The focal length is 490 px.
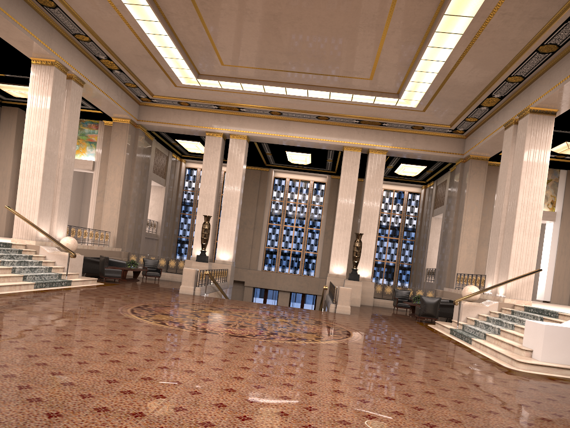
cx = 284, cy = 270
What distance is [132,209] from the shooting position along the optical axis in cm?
2097

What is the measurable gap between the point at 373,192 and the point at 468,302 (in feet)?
25.5

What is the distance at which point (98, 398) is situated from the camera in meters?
4.25

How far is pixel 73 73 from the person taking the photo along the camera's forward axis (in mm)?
15188

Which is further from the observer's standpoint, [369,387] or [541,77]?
[541,77]

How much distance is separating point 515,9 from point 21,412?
1175 centimetres

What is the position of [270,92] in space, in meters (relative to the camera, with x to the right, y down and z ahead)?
(-0.53, -6.36, 17.60)

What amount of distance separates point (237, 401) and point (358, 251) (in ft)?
47.9

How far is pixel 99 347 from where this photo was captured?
6267mm

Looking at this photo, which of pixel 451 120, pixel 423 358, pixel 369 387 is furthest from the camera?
pixel 451 120

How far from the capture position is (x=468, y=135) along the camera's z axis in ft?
63.2

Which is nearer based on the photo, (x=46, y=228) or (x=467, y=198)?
(x=46, y=228)

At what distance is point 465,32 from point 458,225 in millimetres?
9182

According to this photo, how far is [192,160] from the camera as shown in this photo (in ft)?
90.2

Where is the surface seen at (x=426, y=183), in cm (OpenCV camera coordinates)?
(755, -465, 2615)

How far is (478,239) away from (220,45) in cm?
1236

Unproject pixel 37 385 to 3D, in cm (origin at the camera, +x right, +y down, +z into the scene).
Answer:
(-223, 103, 442)

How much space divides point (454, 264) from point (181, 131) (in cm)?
1262

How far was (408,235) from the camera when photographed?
89.5 ft

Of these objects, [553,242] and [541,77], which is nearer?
[541,77]

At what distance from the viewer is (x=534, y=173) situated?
44.1 ft

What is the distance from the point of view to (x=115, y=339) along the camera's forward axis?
271 inches

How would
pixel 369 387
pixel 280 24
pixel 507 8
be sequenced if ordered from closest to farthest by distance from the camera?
pixel 369 387 < pixel 507 8 < pixel 280 24
